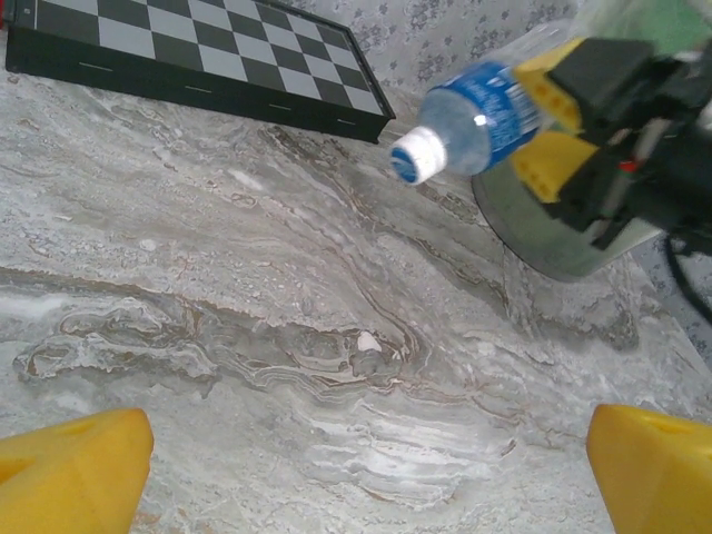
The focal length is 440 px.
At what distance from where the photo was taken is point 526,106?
266 mm

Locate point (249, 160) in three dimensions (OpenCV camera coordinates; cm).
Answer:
(-10.3, -9.9, 40.4)

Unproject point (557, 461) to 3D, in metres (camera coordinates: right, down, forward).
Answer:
(0.173, 0.170, 0.380)

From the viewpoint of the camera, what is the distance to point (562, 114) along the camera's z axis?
240 millimetres

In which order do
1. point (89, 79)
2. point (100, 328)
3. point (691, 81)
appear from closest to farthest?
point (691, 81), point (100, 328), point (89, 79)

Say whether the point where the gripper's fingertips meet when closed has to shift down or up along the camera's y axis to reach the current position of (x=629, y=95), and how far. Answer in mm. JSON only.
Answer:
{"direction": "up", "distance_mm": 124}

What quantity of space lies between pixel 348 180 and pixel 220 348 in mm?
239

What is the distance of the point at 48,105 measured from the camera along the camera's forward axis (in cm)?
32.9

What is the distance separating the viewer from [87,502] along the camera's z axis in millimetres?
74

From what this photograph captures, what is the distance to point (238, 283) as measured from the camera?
0.323m

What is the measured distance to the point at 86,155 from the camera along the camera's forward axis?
0.321 meters

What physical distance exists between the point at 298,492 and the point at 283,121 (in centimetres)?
34.7

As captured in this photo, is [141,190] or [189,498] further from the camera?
[141,190]

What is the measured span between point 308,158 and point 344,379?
0.773ft

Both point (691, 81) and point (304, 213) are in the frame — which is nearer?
point (691, 81)

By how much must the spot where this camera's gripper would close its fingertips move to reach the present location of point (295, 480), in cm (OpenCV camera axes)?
(-4.1, 9.4, 17.2)

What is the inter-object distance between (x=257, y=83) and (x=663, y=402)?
0.579m

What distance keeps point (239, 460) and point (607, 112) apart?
277 mm

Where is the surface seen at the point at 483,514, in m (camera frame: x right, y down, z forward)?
(0.089, 0.179, 0.314)

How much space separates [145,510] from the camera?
22.0cm

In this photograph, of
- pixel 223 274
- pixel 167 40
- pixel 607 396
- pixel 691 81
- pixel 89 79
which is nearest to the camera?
pixel 691 81

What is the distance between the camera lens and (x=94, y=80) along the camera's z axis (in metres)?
0.353

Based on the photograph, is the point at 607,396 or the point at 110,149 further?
the point at 607,396

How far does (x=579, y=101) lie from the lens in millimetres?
223

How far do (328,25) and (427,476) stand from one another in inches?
20.92

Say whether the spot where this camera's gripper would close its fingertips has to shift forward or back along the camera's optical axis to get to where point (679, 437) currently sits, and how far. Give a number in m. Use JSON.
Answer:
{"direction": "back", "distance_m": 0.020}

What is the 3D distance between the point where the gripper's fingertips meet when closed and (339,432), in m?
0.218
